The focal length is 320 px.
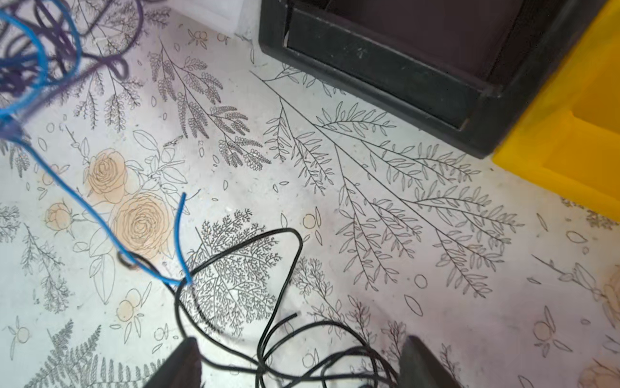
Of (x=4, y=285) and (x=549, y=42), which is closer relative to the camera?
(x=549, y=42)

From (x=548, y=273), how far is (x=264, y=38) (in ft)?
0.565

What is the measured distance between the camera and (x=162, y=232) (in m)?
0.187

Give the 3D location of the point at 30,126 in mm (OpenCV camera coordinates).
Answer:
(-189, -43, 210)

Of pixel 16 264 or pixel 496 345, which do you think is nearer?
pixel 496 345

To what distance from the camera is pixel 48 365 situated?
185 mm

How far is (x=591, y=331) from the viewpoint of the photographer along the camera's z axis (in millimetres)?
153

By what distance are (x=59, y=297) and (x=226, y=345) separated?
107 mm

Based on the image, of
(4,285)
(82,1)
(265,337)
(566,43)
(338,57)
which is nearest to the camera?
(566,43)

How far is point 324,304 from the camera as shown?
170mm

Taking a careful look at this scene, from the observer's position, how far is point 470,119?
13.4 cm

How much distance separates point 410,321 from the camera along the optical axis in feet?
0.535

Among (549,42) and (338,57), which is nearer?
(549,42)

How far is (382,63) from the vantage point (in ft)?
0.459

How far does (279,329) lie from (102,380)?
0.336ft

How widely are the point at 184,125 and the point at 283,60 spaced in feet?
0.250

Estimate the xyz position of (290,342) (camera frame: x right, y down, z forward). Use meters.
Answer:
(-0.011, 0.070, 0.169)

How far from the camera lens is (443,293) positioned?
0.535 feet

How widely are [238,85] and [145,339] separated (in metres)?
0.145

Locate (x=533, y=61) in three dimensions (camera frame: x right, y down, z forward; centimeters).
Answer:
(7.8, -4.4, 11.3)

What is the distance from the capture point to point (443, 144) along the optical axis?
0.172 m

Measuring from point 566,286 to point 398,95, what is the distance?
4.51 inches

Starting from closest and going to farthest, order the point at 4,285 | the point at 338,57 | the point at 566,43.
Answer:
the point at 566,43
the point at 338,57
the point at 4,285
